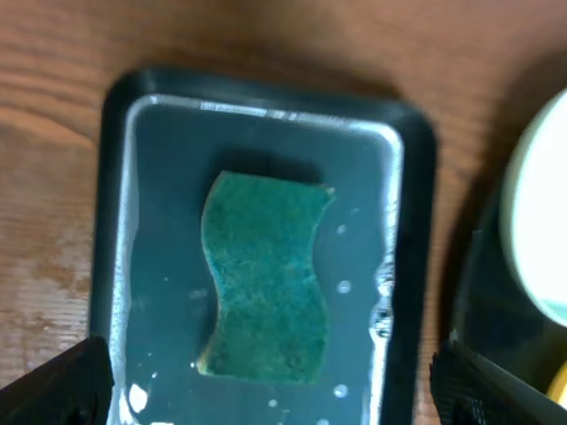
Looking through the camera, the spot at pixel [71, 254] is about 23 centimeters away.
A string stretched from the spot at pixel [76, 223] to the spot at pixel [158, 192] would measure 5 centimeters.
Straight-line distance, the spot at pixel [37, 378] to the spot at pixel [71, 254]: 18 centimeters.
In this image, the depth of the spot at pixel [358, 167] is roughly 27 centimeters.
